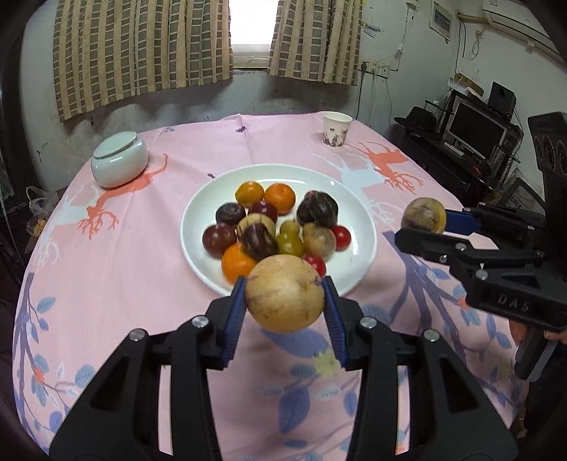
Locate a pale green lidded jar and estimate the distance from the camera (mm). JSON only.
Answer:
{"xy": [118, 161], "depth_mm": 320}

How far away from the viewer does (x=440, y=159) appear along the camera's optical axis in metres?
0.96

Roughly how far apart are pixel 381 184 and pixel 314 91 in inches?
34.60

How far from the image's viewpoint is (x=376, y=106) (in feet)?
3.73

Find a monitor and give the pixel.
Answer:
[475,129]

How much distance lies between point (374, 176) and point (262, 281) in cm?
40.3

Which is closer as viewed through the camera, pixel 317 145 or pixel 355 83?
pixel 317 145

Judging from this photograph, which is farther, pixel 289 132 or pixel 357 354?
pixel 289 132

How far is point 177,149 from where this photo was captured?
447mm

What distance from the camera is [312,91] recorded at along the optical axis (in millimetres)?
1008

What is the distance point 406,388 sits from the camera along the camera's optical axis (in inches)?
6.15

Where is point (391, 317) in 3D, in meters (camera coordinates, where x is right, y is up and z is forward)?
(0.129, -0.110, 0.221)

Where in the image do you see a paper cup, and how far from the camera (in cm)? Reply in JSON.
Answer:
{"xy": [335, 128], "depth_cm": 46.2}

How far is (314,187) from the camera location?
0.36 metres

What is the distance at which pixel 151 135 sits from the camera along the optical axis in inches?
19.90

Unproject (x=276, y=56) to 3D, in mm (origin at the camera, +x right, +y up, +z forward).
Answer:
(-29, 729, 738)

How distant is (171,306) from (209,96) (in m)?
1.00

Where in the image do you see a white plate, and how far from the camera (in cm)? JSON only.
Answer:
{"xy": [361, 227], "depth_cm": 29.6}

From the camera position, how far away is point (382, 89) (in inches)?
42.13

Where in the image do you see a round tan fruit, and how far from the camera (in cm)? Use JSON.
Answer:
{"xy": [285, 292], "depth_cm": 9.4}

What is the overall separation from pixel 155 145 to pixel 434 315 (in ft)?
2.17

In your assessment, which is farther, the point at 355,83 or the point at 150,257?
the point at 355,83
